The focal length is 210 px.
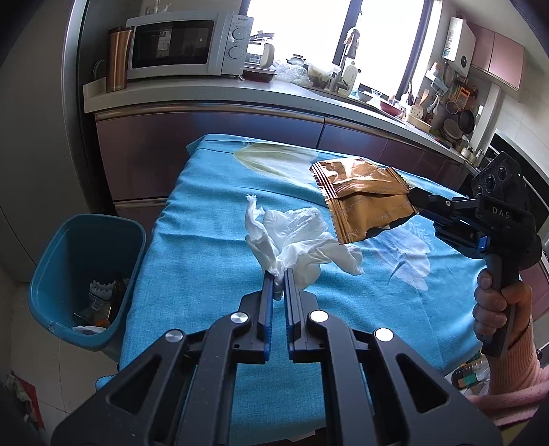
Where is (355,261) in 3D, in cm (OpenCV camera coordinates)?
(5.5, 2.7, 13.8)

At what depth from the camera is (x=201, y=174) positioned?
290mm

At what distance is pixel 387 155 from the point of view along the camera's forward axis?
832 mm

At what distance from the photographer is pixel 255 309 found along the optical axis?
8.9cm

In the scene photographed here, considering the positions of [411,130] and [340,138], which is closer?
[340,138]

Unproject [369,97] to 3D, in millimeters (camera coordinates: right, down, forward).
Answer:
(624, -837, 1146)

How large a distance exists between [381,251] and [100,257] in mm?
456

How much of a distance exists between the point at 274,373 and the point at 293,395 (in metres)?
0.025

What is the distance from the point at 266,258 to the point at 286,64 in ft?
3.636

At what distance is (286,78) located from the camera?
87.4 centimetres

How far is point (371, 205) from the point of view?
16.2 cm

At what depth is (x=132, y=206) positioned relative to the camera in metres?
0.617

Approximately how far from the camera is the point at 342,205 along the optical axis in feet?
0.535

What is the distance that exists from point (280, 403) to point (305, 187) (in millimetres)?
280

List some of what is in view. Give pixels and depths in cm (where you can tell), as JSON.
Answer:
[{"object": "copper canister", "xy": [116, 58]}, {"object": "kitchen counter", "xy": [240, 99], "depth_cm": 51.1}, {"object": "blue tablecloth", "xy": [206, 260], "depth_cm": 19.3}, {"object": "microwave", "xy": [185, 44]}, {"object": "crumpled white tissue", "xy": [295, 240], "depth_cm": 13.5}, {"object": "blue trash bin", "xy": [85, 274]}]

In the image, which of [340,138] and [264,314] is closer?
[264,314]

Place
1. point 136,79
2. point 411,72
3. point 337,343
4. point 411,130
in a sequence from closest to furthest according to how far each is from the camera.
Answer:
point 337,343 → point 136,79 → point 411,130 → point 411,72

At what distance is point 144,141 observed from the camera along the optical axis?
1.627 ft
